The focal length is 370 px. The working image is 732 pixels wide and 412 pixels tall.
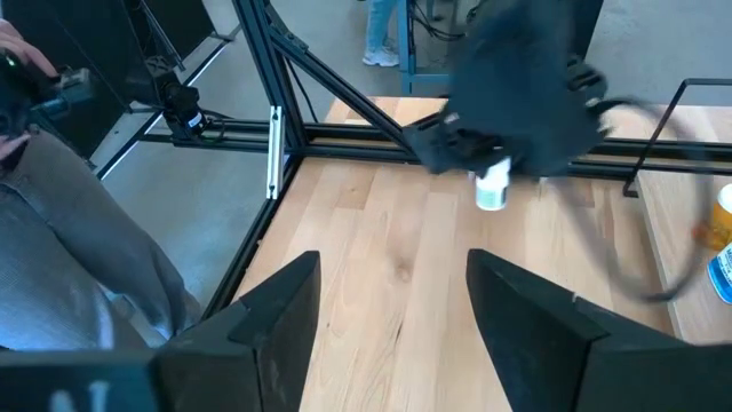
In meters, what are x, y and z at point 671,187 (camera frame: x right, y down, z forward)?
(0.394, -0.023, 0.467)

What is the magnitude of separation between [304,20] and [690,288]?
137.57 inches

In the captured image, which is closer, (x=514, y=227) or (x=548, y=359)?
(x=548, y=359)

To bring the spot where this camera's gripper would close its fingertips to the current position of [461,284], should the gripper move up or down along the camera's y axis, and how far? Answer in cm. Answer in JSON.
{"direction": "down", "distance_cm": 8.5}

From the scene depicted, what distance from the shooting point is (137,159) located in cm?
220.0

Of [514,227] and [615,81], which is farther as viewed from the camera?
[615,81]

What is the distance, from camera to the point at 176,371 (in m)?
0.037

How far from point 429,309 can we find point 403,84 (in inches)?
81.23

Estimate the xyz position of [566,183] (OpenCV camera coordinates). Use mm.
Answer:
(308, -32, 559)

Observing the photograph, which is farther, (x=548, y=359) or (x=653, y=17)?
(x=653, y=17)

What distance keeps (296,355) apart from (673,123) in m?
0.761

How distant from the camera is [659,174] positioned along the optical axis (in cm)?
48.5

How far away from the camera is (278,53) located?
0.564m

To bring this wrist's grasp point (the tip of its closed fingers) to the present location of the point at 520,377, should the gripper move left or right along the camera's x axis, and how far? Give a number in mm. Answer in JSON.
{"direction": "right", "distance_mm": 24}

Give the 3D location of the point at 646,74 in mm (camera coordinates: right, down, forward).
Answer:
(1553, -714, 2004)

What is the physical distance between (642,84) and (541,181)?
1.949 metres

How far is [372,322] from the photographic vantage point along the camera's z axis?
462 mm

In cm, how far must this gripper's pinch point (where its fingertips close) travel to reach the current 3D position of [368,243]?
43.4

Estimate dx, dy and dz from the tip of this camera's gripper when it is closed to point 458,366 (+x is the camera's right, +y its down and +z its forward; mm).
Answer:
(95, 163, 304)

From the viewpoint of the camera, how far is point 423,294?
47.6 cm

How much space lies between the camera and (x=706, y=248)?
15.99 inches

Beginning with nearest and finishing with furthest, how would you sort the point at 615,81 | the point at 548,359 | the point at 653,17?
1. the point at 548,359
2. the point at 615,81
3. the point at 653,17

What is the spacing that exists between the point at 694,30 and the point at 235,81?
10.340 ft

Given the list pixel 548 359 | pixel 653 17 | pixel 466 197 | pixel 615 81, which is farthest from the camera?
pixel 653 17

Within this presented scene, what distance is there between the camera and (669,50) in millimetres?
2109

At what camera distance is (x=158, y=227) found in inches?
69.96

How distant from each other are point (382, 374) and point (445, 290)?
13.2 centimetres
